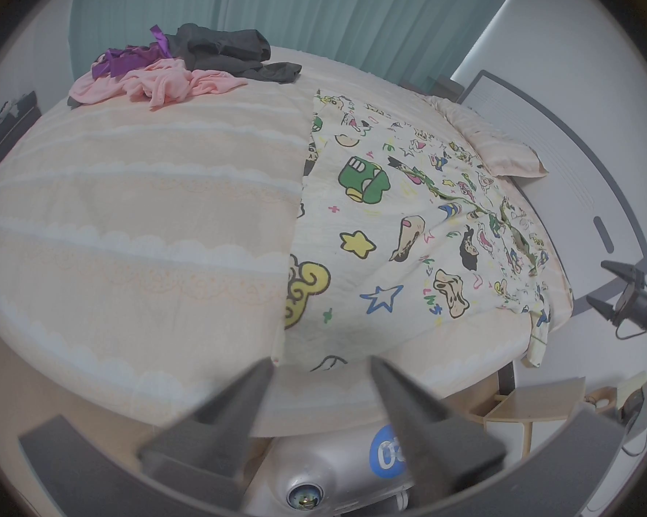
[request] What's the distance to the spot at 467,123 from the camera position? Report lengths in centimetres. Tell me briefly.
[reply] The spot at 467,123 lies at roughly 60.7 cm from the camera.
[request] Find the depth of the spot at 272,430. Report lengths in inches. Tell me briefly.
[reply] From the viewpoint of this photo, the spot at 272,430 is 3.0 in away.
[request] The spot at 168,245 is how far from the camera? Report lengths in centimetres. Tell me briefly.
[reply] From the lens, the spot at 168,245 is about 9.7 cm away.
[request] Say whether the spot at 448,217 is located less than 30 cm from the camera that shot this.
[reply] Yep.
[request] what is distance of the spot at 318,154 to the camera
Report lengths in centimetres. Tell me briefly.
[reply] The camera is separated from the spot at 318,154 by 18.2 cm.
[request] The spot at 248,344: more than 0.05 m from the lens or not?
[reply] Yep.
